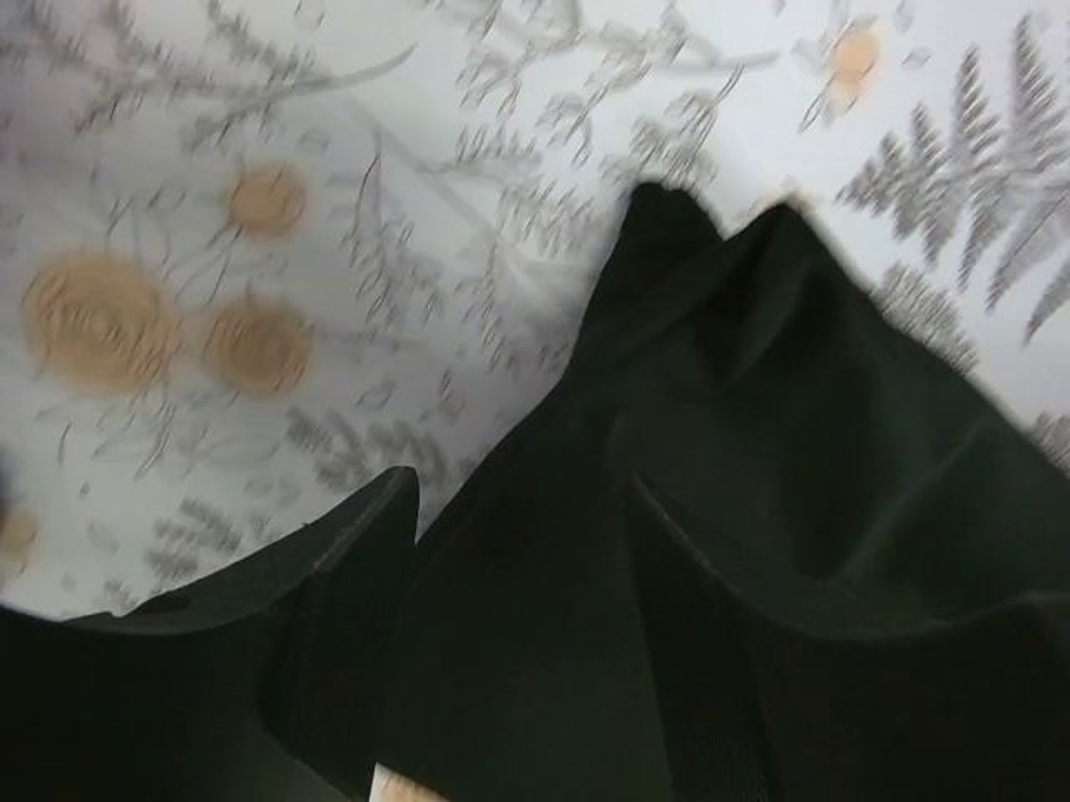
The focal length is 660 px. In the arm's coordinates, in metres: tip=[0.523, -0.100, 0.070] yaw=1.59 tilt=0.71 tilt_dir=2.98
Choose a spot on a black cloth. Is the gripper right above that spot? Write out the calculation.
Black cloth: pixel (759, 563)
Where the gripper would land: (493, 441)
Gap right in the picture ≈ 0.025 m
Gap up in the picture ≈ 0.007 m, after correcting for the viewing angle (in raw pixels, the point is below the landing spot)
Picture right, in the arm's axes = (cos(yaw), sin(yaw)) = (cos(1.59), sin(1.59)) = (-0.019, 1.000)
Picture up, in the arm's axes = (-sin(yaw), cos(yaw)) = (-1.000, -0.019)
Move = gap right × picture right + gap up × picture up = 0.025 × (-0.019, 1.000) + 0.007 × (-1.000, -0.019) = (-0.007, 0.025) m
New position = tip + move = (0.523, -0.100) + (-0.007, 0.025) = (0.516, -0.075) m
Length of the move = √((-0.007)² + 0.025²) = 0.026 m
Lined up (within 0.02 m)? 0.026 ≥ 0.02, so no
